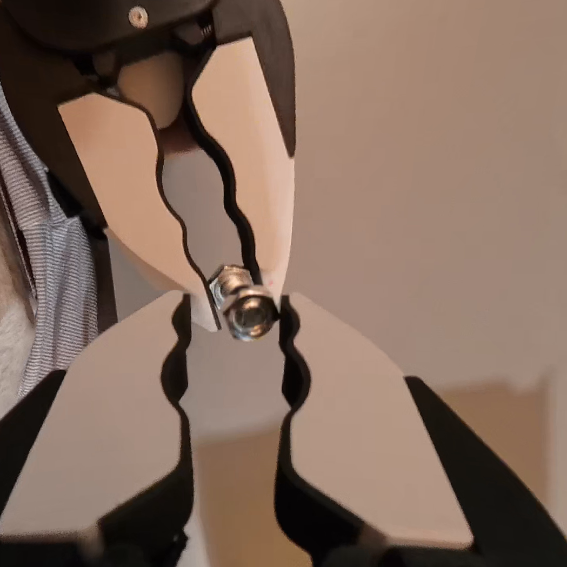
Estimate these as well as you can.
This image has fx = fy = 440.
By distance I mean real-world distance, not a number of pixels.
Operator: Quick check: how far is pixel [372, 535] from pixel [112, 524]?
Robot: 39 mm
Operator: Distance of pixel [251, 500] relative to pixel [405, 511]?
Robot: 285 mm
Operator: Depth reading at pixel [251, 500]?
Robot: 316 mm
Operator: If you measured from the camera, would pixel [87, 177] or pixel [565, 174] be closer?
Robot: Pixel [87, 177]
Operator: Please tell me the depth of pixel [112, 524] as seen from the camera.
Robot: 59 mm
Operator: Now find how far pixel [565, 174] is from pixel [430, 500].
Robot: 353 mm
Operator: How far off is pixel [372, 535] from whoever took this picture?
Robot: 63 mm
